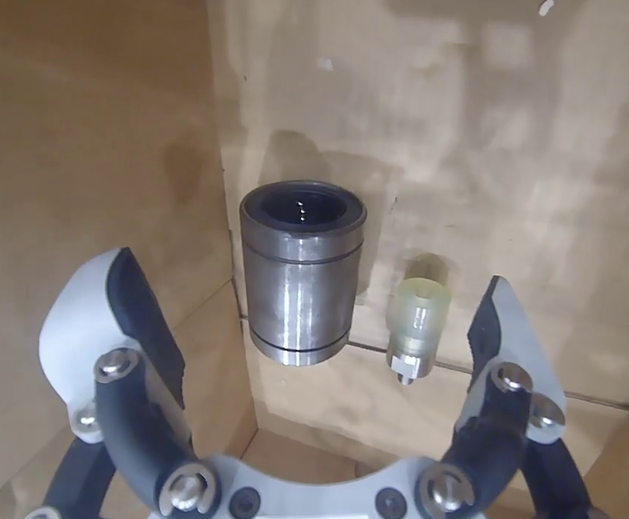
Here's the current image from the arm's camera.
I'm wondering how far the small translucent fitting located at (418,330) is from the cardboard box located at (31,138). About 16.2 centimeters apart.
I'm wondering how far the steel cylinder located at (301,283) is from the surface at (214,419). About 14.5 centimeters apart.
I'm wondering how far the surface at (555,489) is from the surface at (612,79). About 12.8 centimeters apart.
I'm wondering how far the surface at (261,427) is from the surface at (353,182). About 21.8 centimeters apart.
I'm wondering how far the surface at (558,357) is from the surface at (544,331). About 1.7 centimeters apart.
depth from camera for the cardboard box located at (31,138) It's about 10.0 centimeters away.
